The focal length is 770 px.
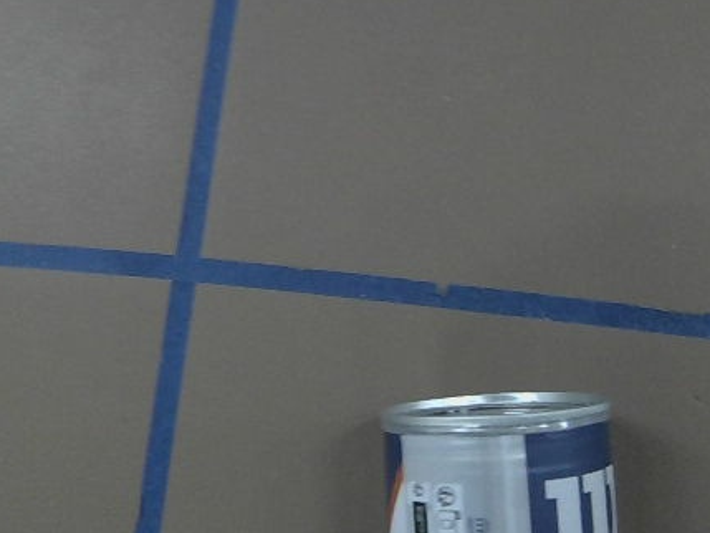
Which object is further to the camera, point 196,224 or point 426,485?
point 196,224

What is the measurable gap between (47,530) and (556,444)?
0.204 m

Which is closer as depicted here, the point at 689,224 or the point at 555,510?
the point at 555,510

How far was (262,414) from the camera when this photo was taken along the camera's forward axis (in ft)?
0.994

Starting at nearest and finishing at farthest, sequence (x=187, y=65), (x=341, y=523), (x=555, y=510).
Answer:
(x=555, y=510)
(x=341, y=523)
(x=187, y=65)

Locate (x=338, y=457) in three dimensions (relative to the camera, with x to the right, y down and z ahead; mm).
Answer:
(-6, 74, 299)

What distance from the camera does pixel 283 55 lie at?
317 millimetres

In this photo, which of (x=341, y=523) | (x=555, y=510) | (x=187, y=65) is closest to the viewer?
(x=555, y=510)

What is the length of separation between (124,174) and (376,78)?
0.110 metres

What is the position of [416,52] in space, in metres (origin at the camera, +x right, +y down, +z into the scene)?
(0.025, -0.088, 0.313)

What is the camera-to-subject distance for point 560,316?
29.7cm

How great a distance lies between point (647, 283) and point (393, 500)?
5.23 inches

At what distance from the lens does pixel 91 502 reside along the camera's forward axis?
305 mm

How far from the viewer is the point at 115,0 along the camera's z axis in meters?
0.325

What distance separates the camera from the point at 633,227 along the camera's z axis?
0.299 meters

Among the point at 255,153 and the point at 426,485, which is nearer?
the point at 426,485

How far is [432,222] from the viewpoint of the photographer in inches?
12.01

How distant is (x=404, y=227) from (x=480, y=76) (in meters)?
0.069

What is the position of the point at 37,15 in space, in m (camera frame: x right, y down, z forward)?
(-0.134, -0.106, 0.327)

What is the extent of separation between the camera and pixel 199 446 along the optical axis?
30.4cm

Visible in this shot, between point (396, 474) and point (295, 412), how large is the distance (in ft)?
0.234

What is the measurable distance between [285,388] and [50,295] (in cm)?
10.3

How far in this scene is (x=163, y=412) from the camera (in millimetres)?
306
